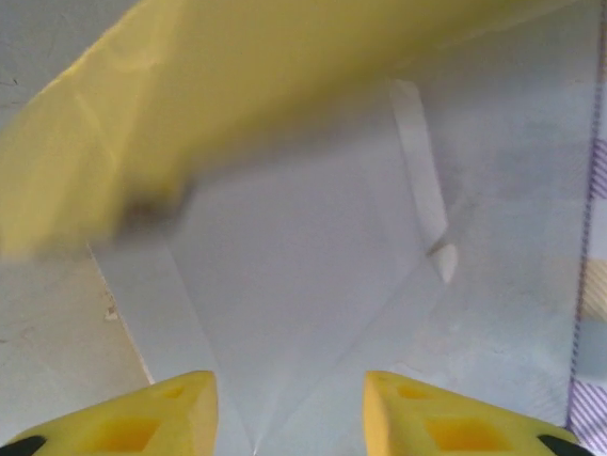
| point (x=428, y=255) distance from viewpoint | 0.314 metres |
| foreground pick, point (x=15, y=8) vs point (x=488, y=223) | point (x=15, y=8) |
| point (x=302, y=162) farther than point (x=123, y=377) by | 0.061 metres |
| proximity winner point (x=310, y=272) vs point (x=522, y=381) | point (x=310, y=272) |
